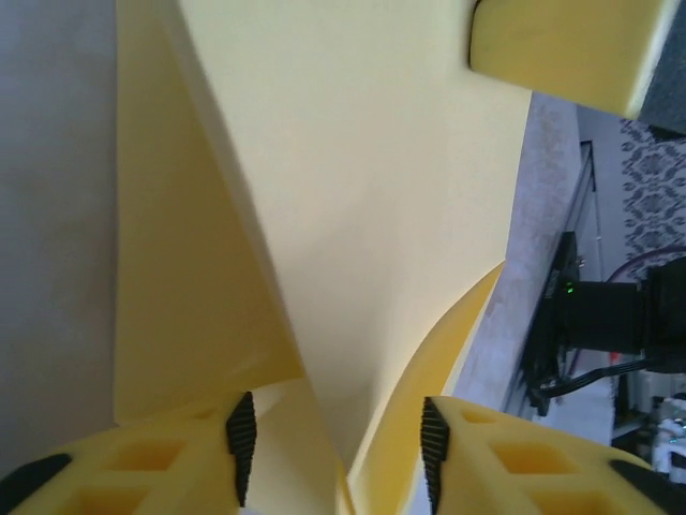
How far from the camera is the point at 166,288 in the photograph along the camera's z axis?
3.75 inches

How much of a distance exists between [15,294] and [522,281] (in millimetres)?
319

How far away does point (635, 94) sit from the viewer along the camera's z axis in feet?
0.292

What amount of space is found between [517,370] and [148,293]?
0.293 meters

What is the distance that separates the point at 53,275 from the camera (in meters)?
0.078

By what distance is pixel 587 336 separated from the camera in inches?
14.05

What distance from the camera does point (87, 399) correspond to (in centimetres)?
8.3

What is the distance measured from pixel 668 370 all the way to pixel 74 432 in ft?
1.273

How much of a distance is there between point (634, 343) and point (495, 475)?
0.351 meters

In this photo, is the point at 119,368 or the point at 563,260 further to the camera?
the point at 563,260

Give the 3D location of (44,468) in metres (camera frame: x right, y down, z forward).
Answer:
(-0.042, 0.030, 0.061)

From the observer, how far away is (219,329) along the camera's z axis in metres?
0.104

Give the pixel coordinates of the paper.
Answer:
[364, 193]

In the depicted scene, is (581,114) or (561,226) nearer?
(561,226)

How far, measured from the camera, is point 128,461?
69 mm

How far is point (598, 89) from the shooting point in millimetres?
92

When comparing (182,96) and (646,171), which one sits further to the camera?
(646,171)

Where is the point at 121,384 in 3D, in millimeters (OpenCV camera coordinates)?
(-45, 26, 88)
